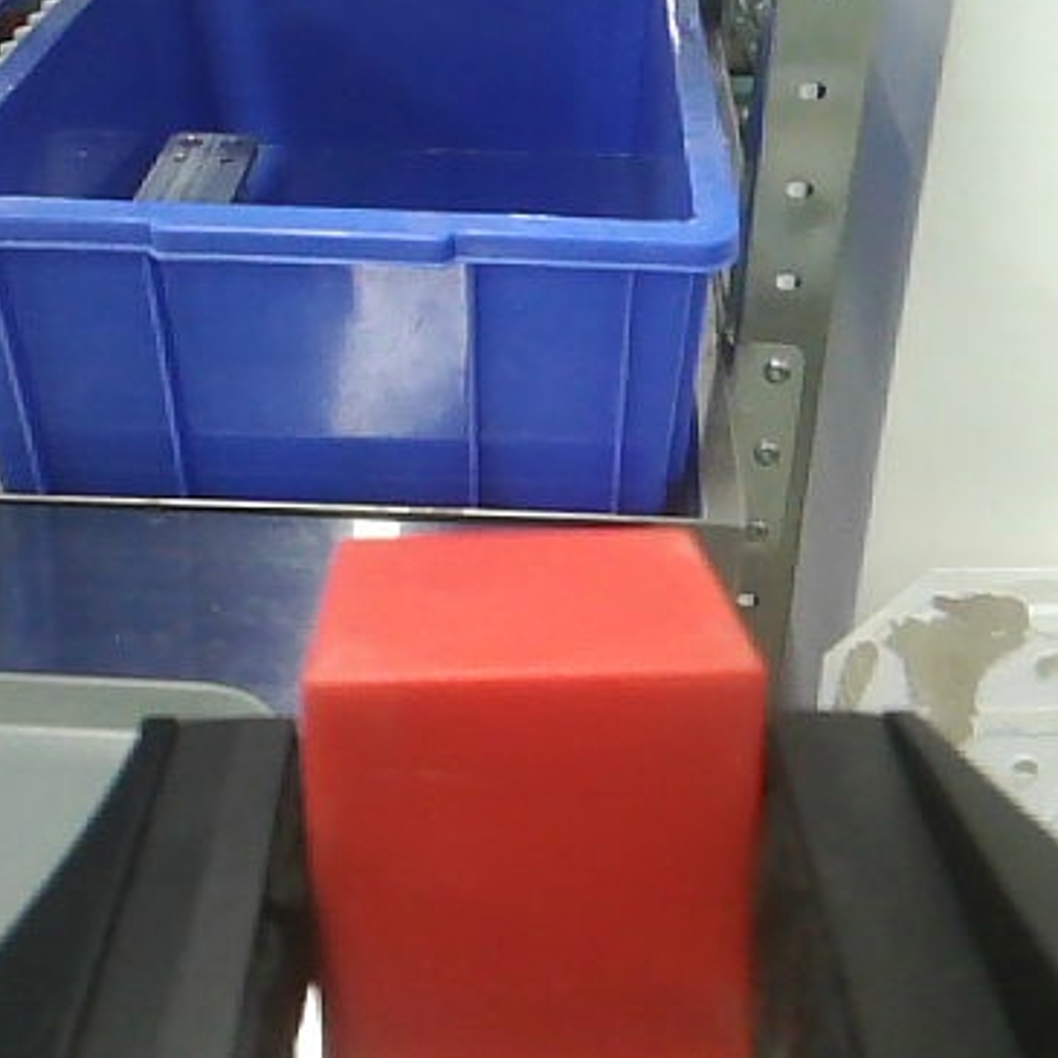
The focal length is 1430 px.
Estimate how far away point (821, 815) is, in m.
0.099
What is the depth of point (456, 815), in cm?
10.3
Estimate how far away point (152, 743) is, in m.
0.108
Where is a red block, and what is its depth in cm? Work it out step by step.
Position in the image: (537, 824)
Endpoints: (302, 804), (763, 804)
Apparent size = 763 - 302 = 461 px
Real size ≈ 3.5 cm
Depth = focal length × real size / apparent size = 1430 × 3.5 / 461 = 10.9 cm
